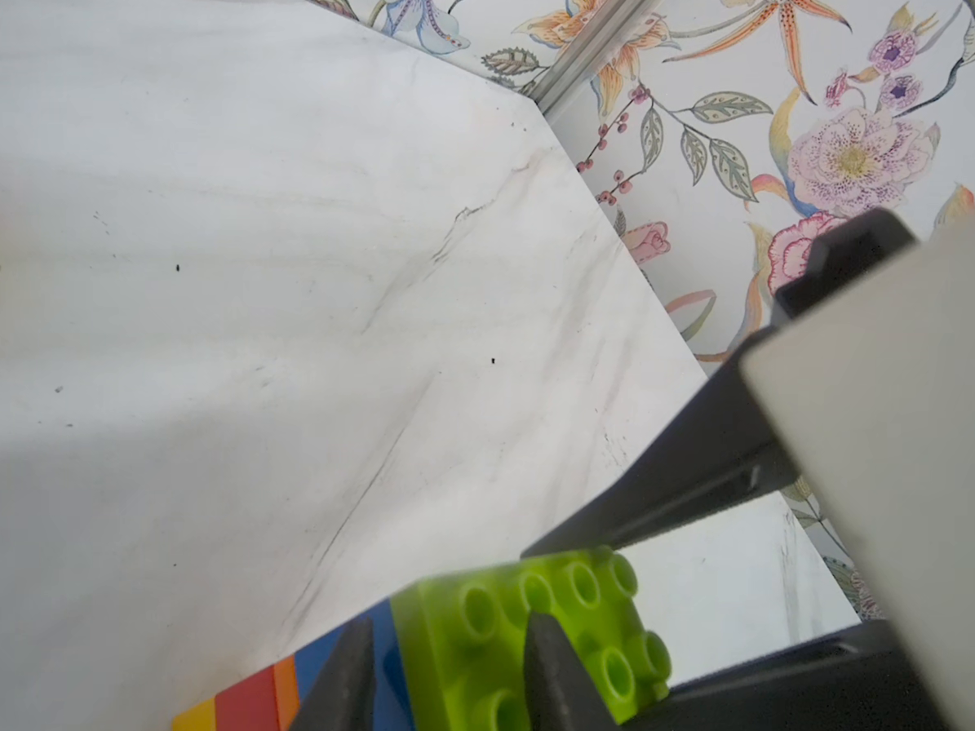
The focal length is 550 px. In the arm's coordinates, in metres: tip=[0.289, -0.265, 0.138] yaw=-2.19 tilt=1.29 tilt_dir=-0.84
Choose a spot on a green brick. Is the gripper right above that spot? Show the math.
Green brick: at (461, 615)
Going straight down, the gripper lands at: (452, 650)
Error right in the picture ≈ -0.004 m
Error up in the picture ≈ 0.002 m
Picture right, in the arm's axes = (cos(yaw), sin(yaw)) = (cos(-2.19), sin(-2.19)) = (-0.580, -0.814)
Picture up, in the arm's axes = (-sin(yaw), cos(yaw)) = (0.814, -0.580)
Move = error right * picture right + error up * picture up = -0.004 * (-0.580, -0.814) + 0.002 * (0.814, -0.580) = (0.004, 0.002) m
Target = tip + move = (0.289, -0.265) + (0.004, 0.002) = (0.293, -0.263) m
Length of the move = sqrt(0.004^2 + 0.002^2) = 0.004 m
Lined up (within 0.02 m)? 0.004 < 0.02, so yes
